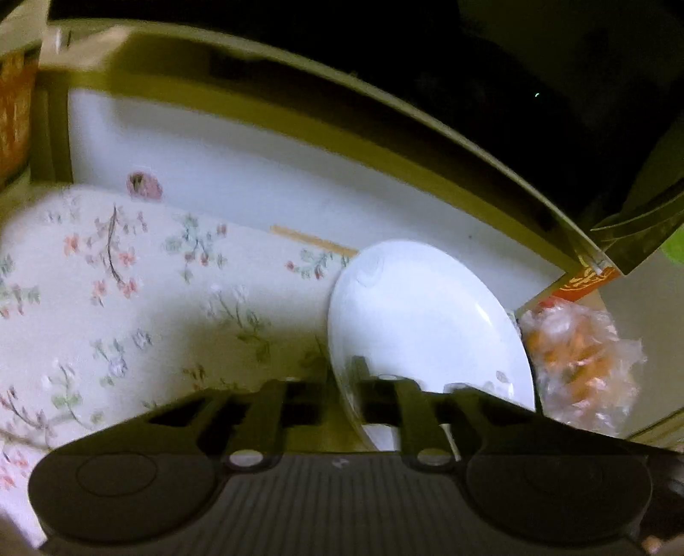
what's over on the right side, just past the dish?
it's a clear plastic bag with something orange inside.

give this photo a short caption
robot gripper over a flowery tabletop

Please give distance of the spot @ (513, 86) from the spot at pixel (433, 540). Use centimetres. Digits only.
15.2

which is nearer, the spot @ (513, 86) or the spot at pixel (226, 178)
spot @ (513, 86)

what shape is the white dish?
it's round, though it looks oval from this angle.

